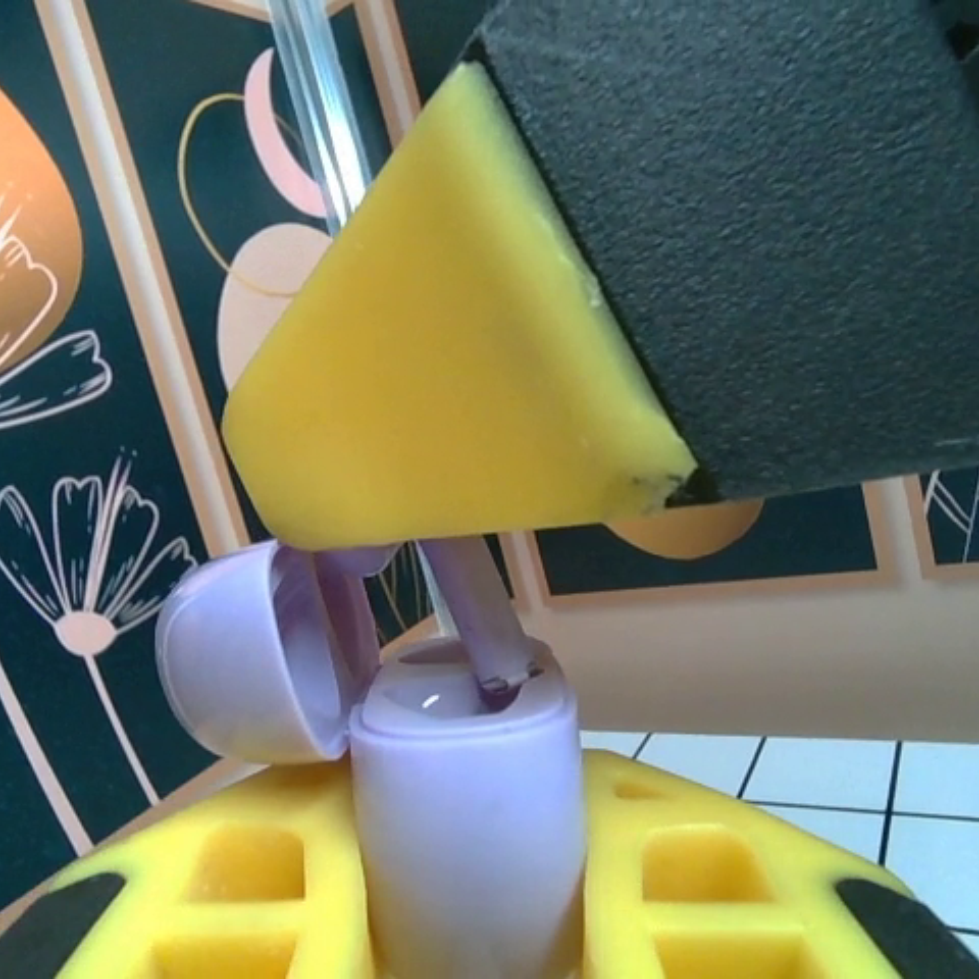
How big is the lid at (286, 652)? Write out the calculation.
Physical span ≈ 2.2 cm
Edges: (158, 646), (378, 658)
Apparent span = √((378 - 158)² + (658 - 646)²) = 220 px
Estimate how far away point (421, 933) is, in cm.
6.2
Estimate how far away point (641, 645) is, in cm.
78.5
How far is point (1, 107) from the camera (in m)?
0.548
